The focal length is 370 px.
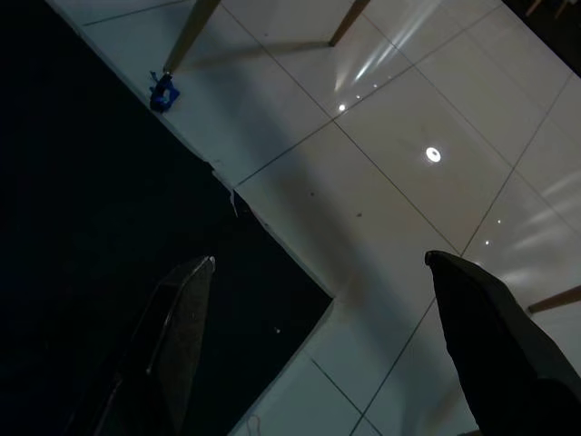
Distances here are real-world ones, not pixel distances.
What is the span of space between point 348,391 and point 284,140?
70.2cm

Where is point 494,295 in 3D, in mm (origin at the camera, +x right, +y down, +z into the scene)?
(46, 19, 82)

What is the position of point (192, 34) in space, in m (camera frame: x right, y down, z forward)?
(-0.245, -0.444, 0.912)

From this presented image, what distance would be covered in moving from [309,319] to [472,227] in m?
0.70

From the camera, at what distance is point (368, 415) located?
801mm

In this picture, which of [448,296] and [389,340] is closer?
[448,296]

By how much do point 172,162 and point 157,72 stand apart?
315mm

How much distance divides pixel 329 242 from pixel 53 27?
37.31 inches

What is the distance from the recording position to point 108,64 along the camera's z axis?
3.293 feet

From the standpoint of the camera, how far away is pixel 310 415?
2.484 ft

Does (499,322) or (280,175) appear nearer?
(499,322)

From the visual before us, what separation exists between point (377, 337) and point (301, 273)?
0.24m

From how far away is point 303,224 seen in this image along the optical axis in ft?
3.22

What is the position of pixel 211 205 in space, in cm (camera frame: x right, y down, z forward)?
(-19.4, -1.7, 90.9)

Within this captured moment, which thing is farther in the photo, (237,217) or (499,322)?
(237,217)

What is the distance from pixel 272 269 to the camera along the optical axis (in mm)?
884

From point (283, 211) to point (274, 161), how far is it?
162mm

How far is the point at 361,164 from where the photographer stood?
1185 mm

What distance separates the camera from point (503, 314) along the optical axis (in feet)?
0.25

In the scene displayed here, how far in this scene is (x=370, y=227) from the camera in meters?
1.06

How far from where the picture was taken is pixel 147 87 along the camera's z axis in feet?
3.33
